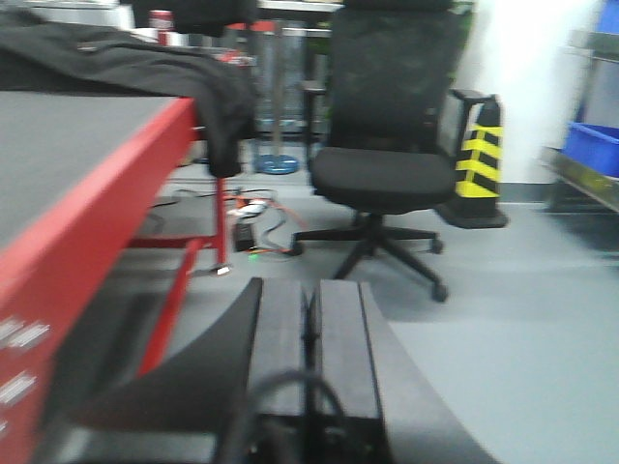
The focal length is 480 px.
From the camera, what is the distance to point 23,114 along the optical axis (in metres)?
0.85

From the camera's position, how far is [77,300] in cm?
47.0

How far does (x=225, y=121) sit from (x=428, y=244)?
1.26 meters

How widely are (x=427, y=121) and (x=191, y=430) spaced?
1863 millimetres

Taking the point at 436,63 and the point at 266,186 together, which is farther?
the point at 266,186

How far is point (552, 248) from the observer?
6.911 feet

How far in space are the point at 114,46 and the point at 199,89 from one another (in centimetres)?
22.3

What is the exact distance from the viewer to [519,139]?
240.5 centimetres

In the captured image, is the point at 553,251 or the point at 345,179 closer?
the point at 345,179

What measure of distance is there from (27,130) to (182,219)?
55.52 inches

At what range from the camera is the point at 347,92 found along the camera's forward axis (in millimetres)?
1818

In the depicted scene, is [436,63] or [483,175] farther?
[483,175]

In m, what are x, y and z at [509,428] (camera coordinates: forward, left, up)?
(1.193, -0.518, -0.541)

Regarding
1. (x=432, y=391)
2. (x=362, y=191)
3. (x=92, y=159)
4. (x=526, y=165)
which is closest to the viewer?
(x=432, y=391)

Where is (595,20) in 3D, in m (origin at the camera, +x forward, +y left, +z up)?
(2.115, -1.300, 0.837)

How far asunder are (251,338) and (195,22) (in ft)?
6.03

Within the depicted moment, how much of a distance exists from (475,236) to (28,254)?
2.07 metres

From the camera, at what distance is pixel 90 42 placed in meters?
1.09

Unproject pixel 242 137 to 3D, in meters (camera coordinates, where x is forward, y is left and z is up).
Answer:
(1.259, 0.152, 0.192)

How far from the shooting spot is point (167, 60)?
3.492 feet

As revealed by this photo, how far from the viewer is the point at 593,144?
2.04m

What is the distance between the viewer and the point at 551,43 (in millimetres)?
2239

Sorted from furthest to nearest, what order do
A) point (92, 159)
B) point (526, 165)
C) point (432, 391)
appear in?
point (526, 165), point (92, 159), point (432, 391)
